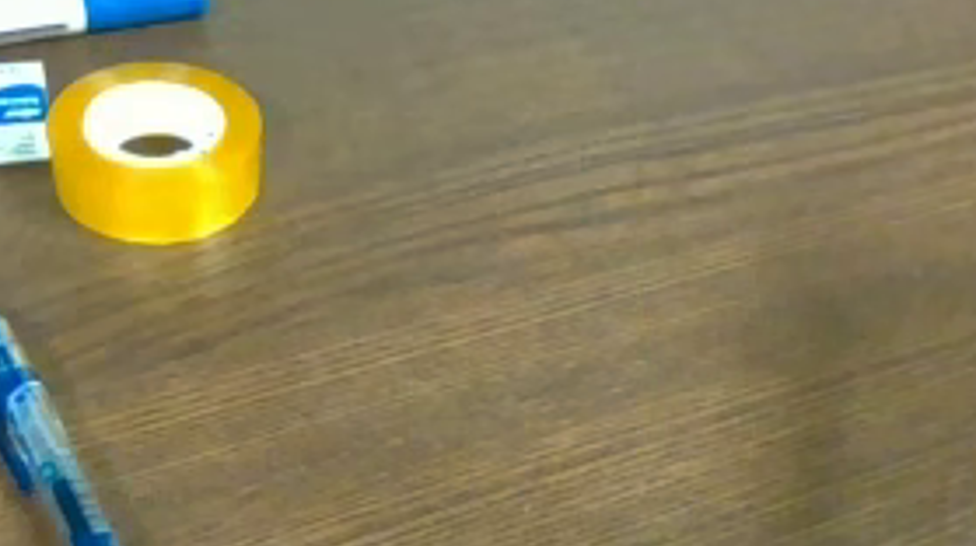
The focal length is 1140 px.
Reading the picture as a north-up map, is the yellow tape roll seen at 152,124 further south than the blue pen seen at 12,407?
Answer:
no
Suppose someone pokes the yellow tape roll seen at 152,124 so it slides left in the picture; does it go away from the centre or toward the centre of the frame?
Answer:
away from the centre
